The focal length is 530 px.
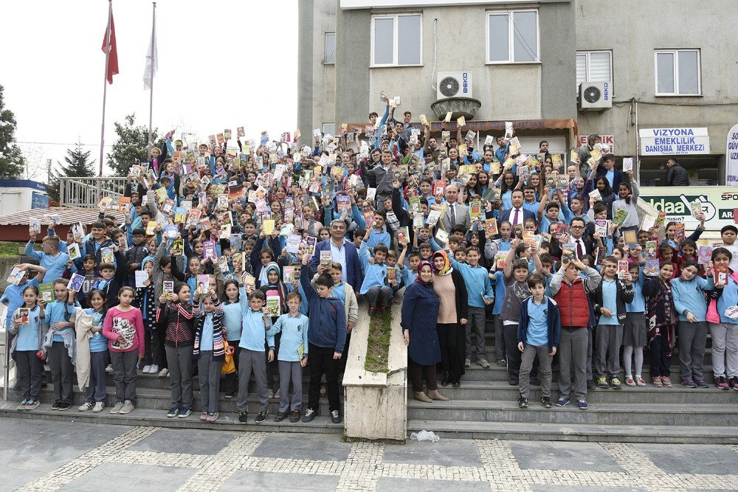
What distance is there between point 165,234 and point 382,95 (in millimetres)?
6928

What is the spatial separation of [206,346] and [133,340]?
1.19 metres

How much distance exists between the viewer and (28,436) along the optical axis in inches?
264

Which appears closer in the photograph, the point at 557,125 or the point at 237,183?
the point at 237,183

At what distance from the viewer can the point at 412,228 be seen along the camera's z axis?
10.0 m

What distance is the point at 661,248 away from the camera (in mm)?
7918

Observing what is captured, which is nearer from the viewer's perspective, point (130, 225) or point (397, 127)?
point (130, 225)

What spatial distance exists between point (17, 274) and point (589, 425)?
8.29 metres

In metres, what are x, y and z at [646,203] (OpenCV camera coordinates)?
(6.01, -0.91, 11.45)

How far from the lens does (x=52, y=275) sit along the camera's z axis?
28.2 feet

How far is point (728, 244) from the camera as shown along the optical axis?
322 inches

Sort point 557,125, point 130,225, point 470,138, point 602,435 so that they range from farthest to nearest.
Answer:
point 557,125 > point 470,138 > point 130,225 > point 602,435

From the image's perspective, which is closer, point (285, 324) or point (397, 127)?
point (285, 324)

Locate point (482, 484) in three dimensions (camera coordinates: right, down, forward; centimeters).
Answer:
(112, 235, 521)

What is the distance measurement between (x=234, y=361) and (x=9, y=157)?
38574mm

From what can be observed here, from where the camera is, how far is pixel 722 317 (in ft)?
24.0

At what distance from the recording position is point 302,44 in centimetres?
2286

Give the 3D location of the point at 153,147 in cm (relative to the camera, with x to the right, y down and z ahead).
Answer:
(-477, -217, 1173)

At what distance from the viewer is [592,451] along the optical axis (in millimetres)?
6090

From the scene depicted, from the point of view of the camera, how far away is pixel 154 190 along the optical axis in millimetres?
10344

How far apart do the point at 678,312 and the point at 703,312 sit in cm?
32

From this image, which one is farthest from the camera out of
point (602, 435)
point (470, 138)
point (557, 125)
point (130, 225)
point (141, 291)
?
point (557, 125)

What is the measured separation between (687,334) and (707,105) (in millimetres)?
13439
